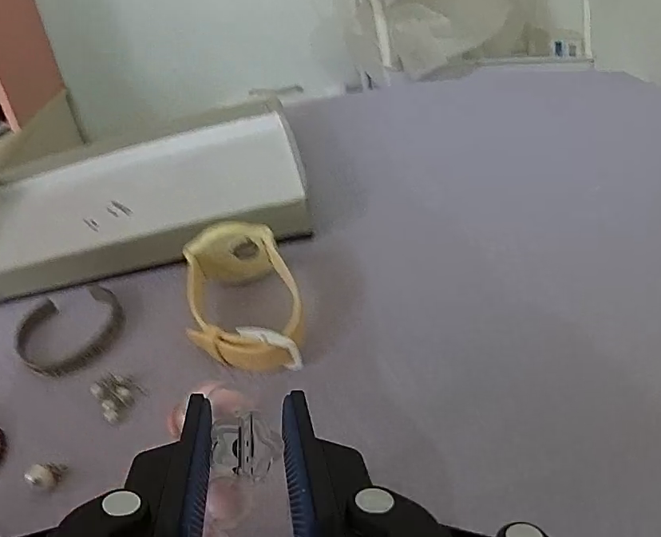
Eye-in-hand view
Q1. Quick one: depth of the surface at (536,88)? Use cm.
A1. 46.5 cm

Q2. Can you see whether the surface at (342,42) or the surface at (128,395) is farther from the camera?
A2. the surface at (342,42)

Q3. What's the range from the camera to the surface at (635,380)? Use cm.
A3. 19.4 cm

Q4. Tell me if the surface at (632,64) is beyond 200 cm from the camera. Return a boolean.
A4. false

